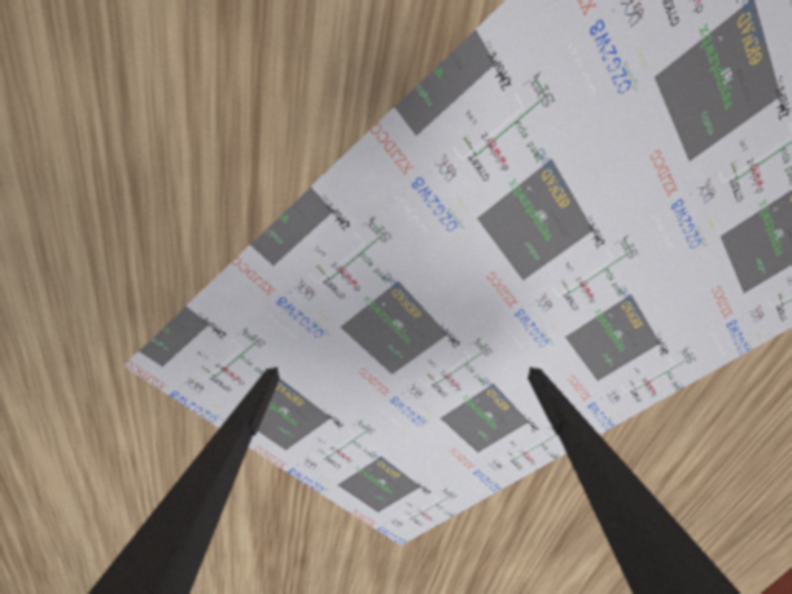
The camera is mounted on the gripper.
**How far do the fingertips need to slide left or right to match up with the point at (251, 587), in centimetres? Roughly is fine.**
left by 11

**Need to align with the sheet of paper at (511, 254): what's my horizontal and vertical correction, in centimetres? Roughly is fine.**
right by 5; up by 3

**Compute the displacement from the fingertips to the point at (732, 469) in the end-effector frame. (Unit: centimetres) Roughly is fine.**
right by 22; down by 12; forward by 5

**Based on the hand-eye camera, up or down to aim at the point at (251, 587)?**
down

